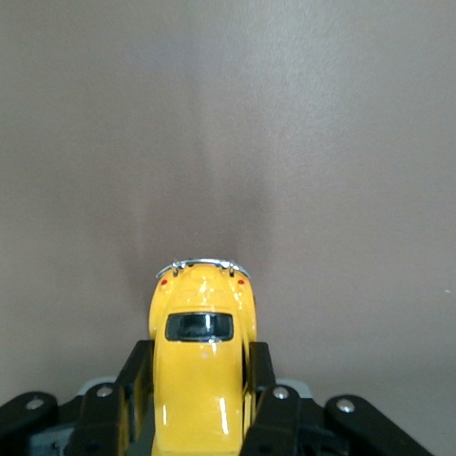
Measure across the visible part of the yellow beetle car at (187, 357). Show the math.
Real size ≈ 3.7 cm
Opposite edges: (153, 357), (248, 357)
Size in the image = 248 − 153 = 95 px
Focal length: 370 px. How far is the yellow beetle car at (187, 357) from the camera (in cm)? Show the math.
Distance from the camera = focal length × real size / size in the image = 370 × 3.7 / 95 = 14.4 cm
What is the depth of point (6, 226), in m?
0.193
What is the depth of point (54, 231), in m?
0.194
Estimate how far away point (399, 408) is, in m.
0.201
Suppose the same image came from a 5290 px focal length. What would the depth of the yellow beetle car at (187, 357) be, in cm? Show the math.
Distance from the camera = focal length × real size / size in the image = 5290 × 3.7 / 95 = 206.0 cm
